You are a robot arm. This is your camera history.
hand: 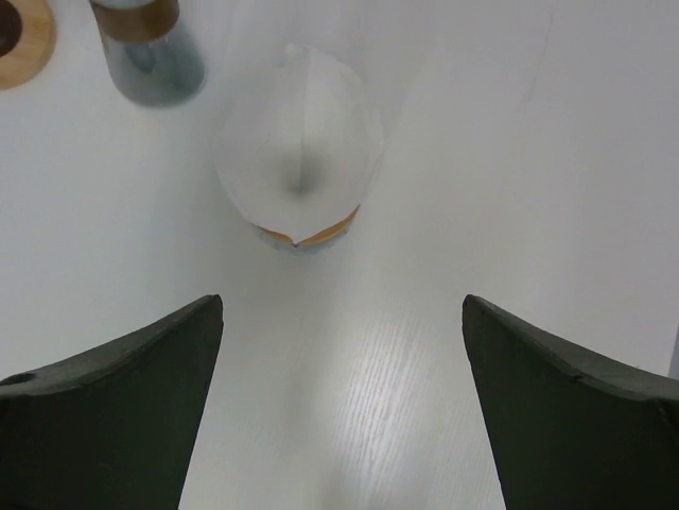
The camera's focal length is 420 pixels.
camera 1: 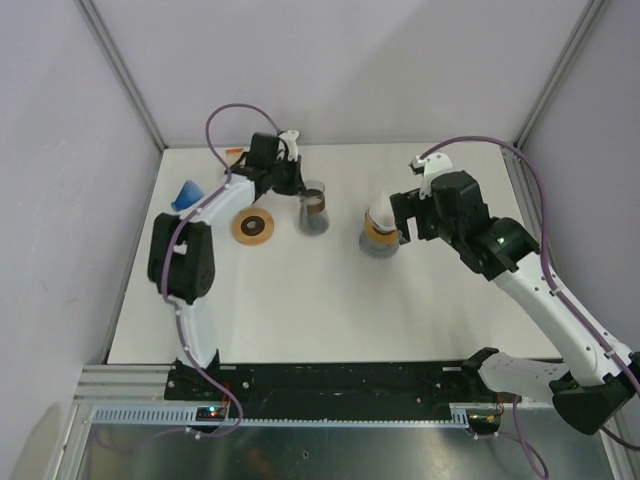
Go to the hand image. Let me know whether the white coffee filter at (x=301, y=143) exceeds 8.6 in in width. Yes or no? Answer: No.
